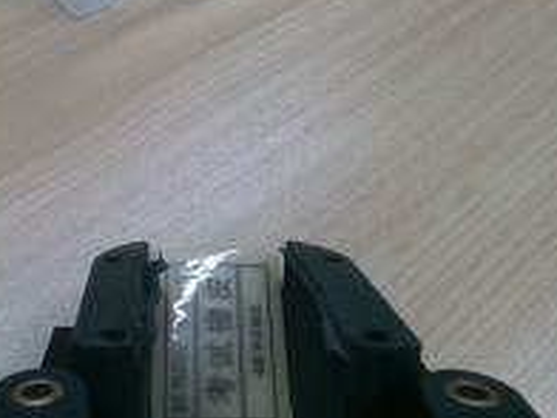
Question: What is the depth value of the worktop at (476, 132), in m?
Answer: Approximately 0.152 metres.

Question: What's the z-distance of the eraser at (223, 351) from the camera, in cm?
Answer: That's 9.1 centimetres.

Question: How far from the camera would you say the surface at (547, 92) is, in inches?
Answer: It's 6.4 inches away.

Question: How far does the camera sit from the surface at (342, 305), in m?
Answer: 0.080 metres.

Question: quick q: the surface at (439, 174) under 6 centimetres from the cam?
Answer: no

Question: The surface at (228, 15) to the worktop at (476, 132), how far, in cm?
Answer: Roughly 6.5 centimetres.

